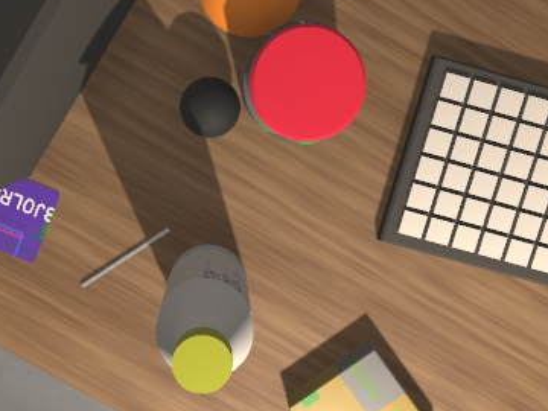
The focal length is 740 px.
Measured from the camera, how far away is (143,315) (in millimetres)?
519

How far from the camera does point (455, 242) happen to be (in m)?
0.509

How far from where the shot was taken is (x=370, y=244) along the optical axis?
0.522m

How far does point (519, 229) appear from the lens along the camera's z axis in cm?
51.0

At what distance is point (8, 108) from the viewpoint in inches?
13.41

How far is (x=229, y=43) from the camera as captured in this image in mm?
494

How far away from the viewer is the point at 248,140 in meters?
0.505

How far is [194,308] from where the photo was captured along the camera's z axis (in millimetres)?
390

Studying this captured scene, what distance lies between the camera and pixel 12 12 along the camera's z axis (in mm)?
479
